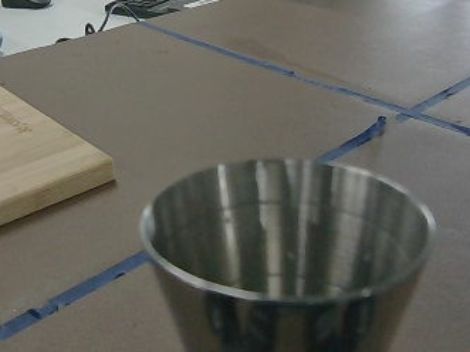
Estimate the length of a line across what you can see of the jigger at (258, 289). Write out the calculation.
Actual span ≈ 5.6 cm
Edges: (162, 289), (412, 289)
Span in pixels = 412 − 162 = 250 px
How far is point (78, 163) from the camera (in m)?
0.46
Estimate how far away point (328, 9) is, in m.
0.87
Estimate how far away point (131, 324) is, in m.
0.33
